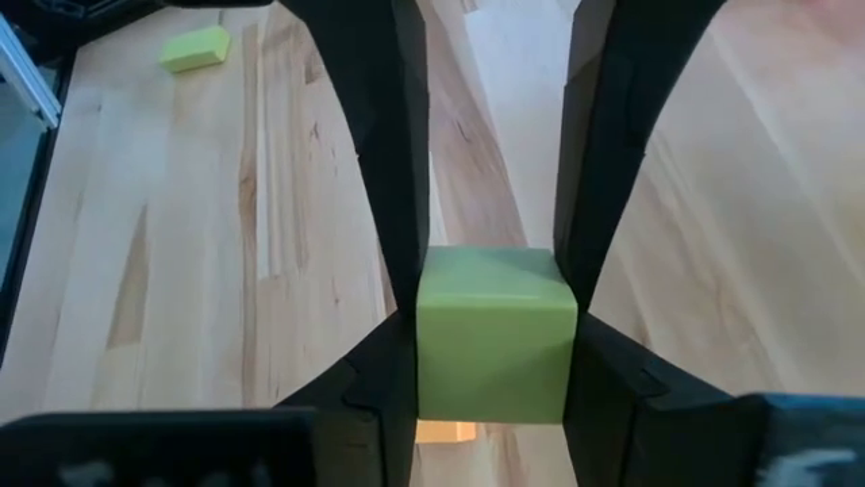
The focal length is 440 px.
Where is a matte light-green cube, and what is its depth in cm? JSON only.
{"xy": [496, 303], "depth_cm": 8.4}
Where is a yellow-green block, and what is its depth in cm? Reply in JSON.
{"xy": [196, 49], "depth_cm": 37.8}
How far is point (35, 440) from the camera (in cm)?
3.5
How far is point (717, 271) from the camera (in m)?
0.208
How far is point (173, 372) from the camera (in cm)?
27.8
